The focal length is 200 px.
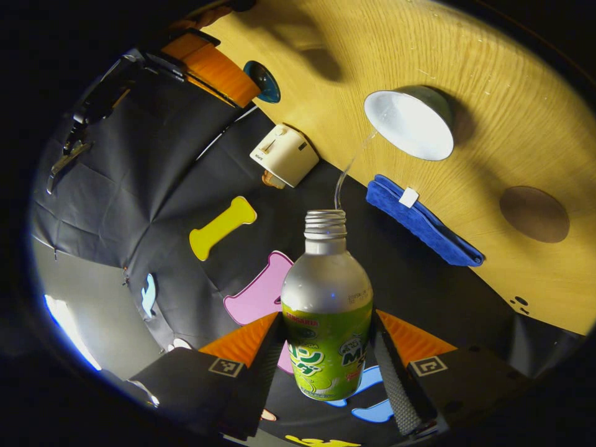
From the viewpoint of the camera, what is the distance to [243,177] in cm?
69.1

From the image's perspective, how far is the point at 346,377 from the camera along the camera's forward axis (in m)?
0.099

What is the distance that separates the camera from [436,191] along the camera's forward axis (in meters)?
0.258

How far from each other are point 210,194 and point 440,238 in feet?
2.456

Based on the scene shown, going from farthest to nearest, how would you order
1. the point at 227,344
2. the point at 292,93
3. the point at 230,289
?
the point at 230,289
the point at 292,93
the point at 227,344

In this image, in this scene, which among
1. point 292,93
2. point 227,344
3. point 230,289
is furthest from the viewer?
point 230,289

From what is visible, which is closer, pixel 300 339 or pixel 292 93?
pixel 300 339

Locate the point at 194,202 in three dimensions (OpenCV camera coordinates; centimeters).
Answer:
(-41.8, -9.7, 71.4)

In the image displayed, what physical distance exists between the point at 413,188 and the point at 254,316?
567 millimetres

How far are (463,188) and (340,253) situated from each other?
0.215 m

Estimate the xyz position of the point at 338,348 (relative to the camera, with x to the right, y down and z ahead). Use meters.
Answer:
(0.021, 0.086, 0.096)

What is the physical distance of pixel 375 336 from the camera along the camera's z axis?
0.102 m

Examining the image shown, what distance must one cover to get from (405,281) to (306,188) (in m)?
0.454

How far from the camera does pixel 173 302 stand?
671 millimetres

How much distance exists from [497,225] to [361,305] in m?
0.257

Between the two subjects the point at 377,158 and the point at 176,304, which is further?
the point at 176,304

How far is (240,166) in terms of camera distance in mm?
683

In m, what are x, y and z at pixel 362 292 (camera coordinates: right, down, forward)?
(0.037, 0.046, 0.105)

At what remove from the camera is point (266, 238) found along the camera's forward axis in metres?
0.628

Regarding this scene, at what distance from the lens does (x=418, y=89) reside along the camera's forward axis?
9.0 cm

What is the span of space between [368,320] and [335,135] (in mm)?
398

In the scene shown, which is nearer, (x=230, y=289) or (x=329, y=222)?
(x=329, y=222)

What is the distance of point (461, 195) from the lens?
0.205 m
